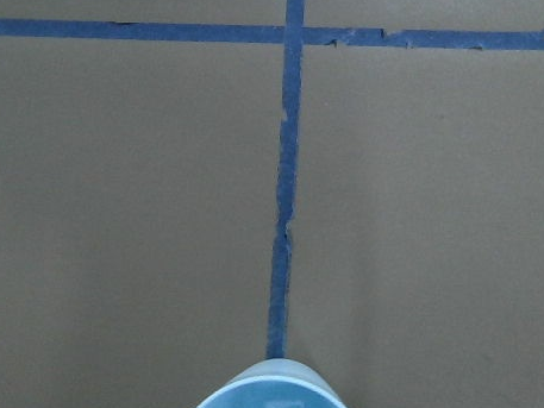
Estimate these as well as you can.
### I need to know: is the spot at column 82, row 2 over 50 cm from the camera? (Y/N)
N

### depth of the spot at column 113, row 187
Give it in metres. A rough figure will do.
0.30 m

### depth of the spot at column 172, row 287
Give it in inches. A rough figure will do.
11 in

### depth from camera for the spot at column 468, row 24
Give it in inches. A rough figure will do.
11 in

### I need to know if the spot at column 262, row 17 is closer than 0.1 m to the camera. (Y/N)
N

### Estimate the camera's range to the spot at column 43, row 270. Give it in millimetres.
294 mm

